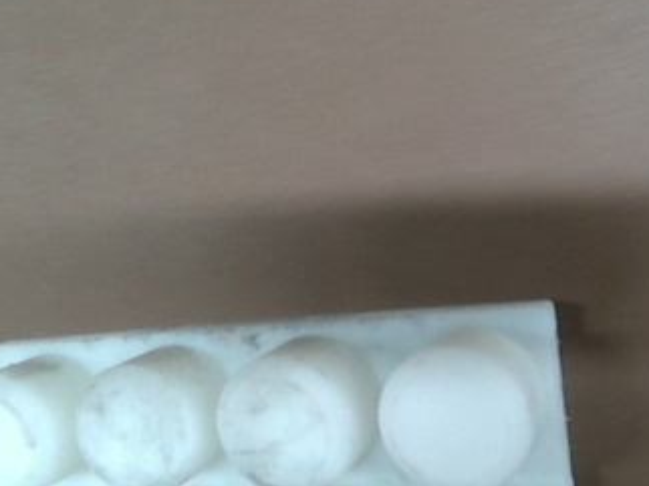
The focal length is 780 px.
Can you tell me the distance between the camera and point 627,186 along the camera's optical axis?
133 mm

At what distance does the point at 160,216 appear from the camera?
17.4 centimetres

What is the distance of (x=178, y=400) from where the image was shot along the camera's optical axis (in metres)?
0.15

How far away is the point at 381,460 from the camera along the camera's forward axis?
0.473 ft

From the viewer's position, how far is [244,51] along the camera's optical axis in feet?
0.53

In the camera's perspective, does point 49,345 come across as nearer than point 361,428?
No

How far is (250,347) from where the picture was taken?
154 mm

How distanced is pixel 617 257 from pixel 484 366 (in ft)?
0.12

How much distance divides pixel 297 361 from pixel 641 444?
0.07m

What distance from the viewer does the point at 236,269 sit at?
168mm

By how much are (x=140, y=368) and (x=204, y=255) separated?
3.0cm

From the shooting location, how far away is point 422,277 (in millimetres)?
151

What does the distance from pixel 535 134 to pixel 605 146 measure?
13 mm

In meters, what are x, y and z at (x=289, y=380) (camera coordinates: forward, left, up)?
(0.135, 0.006, -0.023)

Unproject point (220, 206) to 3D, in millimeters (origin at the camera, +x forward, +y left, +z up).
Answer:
(168, 21, 7)

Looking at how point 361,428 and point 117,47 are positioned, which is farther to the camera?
point 117,47

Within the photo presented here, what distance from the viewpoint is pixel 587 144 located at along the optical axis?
135mm

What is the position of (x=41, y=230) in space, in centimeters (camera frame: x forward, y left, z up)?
(18.7, 6.2, 0.3)

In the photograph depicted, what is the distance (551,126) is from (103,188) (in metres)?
0.10

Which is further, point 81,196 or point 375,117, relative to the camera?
point 81,196
